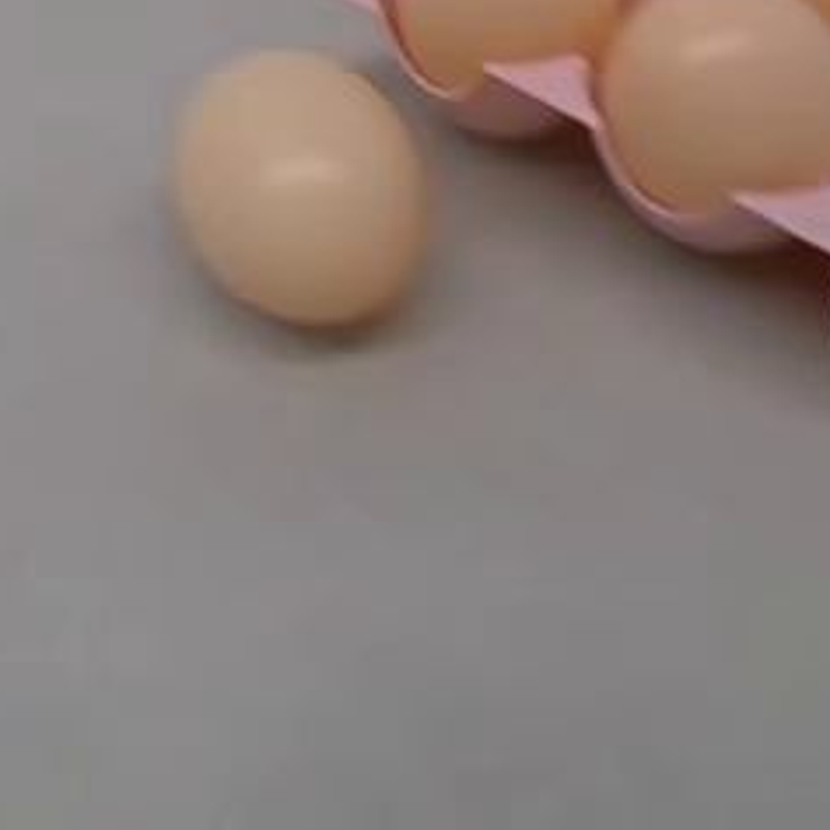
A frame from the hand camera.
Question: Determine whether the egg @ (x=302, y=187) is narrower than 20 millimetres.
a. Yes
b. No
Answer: b. No

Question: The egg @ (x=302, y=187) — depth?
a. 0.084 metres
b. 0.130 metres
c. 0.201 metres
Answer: c. 0.201 metres

